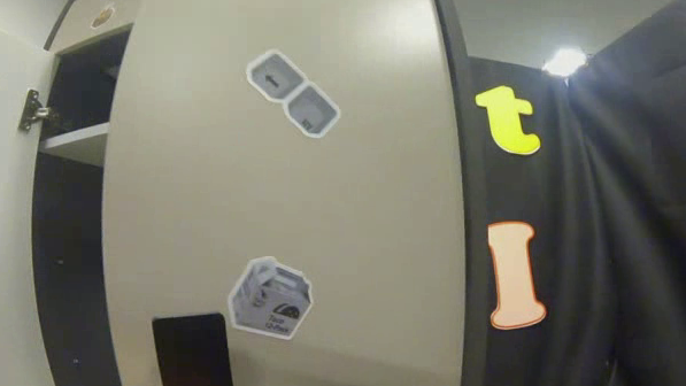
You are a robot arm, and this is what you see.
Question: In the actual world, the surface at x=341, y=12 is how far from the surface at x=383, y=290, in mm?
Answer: My estimate is 279mm.

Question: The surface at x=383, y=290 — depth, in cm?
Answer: 26cm or so.

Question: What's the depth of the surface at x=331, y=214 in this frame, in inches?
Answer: I'd estimate 11in.

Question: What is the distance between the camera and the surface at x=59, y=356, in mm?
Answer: 347mm or so.

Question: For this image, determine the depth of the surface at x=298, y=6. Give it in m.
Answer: Close to 0.30m.

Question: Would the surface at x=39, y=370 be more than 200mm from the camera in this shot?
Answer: yes

